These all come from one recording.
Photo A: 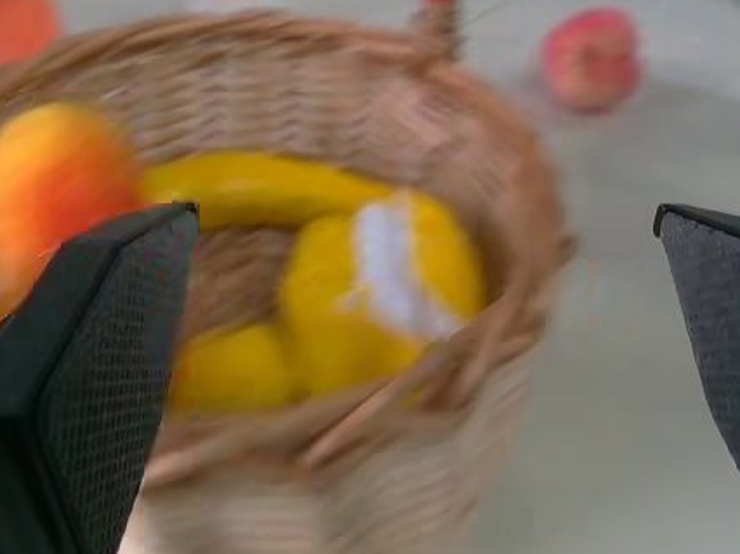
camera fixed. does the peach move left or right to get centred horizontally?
Left.
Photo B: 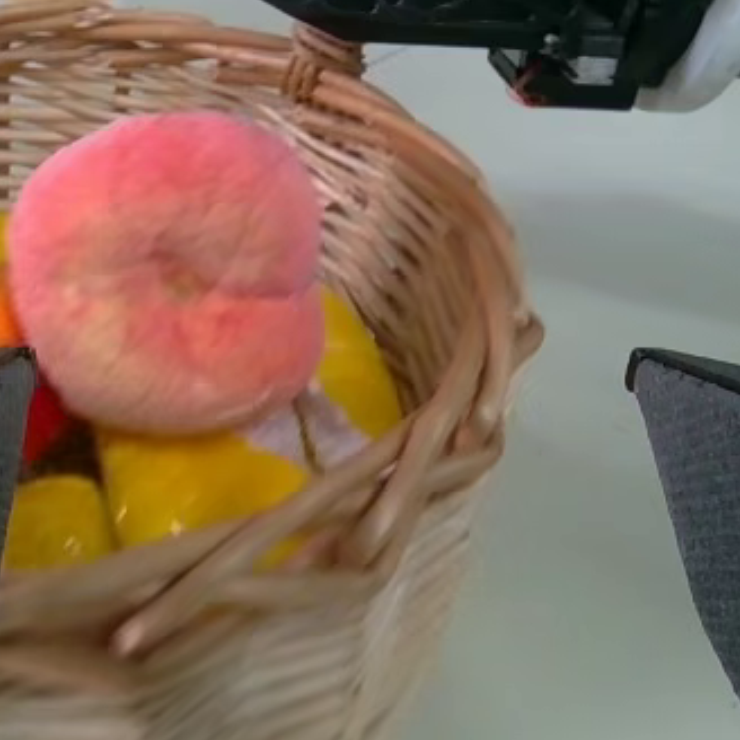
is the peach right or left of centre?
Left.
